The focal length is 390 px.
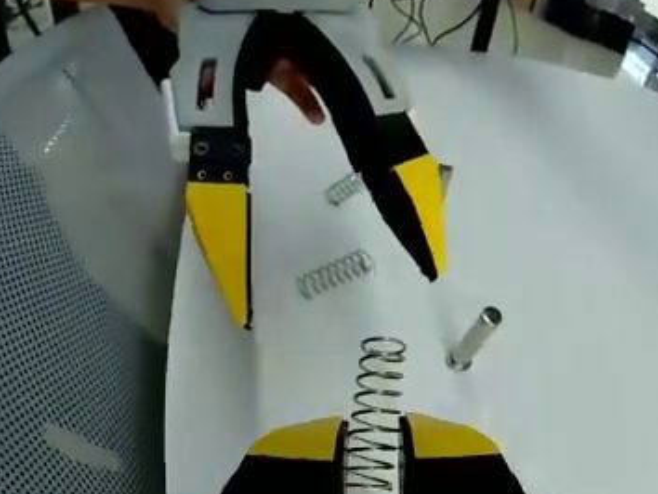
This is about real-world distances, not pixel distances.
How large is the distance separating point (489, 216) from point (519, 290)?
7.8 cm

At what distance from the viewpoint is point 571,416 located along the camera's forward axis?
201 millimetres

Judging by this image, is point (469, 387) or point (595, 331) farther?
point (595, 331)

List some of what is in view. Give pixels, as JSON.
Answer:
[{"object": "spring", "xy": [376, 409]}]

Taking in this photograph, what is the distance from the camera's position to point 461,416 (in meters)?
0.205

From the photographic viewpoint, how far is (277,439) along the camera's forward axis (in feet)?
0.303

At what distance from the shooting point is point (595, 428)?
0.638 feet

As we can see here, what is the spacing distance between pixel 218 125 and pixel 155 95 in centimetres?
23.4

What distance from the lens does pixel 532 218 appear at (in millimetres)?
320

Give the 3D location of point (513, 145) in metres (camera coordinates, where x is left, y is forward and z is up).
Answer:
(-0.205, 0.396, 0.115)

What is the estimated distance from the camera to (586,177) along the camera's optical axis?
0.372 m

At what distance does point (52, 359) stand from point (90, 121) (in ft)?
0.540

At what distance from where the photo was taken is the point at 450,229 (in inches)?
11.96

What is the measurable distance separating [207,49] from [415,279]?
20.0 centimetres

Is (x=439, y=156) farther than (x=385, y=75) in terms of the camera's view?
Yes

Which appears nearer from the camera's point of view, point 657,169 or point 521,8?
point 657,169

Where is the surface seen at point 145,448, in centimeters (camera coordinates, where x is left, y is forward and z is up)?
(11.5, 20.1, -12.3)

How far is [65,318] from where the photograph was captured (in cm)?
18.7
